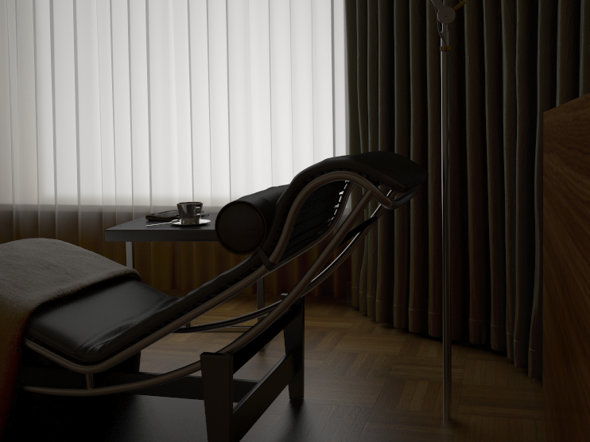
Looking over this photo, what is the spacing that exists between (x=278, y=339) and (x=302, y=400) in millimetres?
686

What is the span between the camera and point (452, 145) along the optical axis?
271 centimetres

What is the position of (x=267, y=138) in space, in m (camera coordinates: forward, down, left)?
(3.54, -0.42, 0.14)

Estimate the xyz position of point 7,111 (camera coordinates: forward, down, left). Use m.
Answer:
(3.96, -0.61, 1.59)

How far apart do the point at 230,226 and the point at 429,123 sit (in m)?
1.37

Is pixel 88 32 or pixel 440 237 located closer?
pixel 440 237

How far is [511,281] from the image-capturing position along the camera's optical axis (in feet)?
8.26

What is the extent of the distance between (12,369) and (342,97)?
2.05m

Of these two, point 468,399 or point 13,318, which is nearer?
point 13,318

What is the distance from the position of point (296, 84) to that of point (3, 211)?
6.03 feet

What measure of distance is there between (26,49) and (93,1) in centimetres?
47

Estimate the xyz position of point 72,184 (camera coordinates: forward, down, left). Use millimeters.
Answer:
(3886, -200, 1207)

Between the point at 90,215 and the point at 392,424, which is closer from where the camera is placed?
the point at 392,424

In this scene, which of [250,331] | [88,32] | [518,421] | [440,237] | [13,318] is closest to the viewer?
[250,331]

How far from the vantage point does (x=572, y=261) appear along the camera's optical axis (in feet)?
3.30

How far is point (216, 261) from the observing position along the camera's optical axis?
366 centimetres

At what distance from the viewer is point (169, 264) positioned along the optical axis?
374 centimetres

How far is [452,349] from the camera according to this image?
2.76 m

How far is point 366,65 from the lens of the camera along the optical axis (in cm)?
314

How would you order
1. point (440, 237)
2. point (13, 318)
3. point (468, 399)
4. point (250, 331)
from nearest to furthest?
point (250, 331) < point (13, 318) < point (468, 399) < point (440, 237)

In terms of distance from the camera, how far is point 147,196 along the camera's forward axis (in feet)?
12.4

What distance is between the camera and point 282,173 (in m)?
3.53

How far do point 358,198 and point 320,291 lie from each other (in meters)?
0.53
